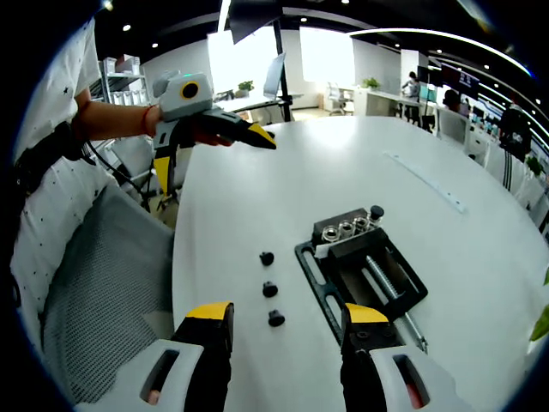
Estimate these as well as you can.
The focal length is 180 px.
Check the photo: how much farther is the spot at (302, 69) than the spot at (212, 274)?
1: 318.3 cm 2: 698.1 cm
1
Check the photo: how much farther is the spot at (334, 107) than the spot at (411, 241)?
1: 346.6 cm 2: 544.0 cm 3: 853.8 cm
1
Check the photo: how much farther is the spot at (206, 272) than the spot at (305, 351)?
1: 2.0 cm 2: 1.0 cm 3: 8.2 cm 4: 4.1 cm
3
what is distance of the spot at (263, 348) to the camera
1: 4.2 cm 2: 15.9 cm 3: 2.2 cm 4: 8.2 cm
2
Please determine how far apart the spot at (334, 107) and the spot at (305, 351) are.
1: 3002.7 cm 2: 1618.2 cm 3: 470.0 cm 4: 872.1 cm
3
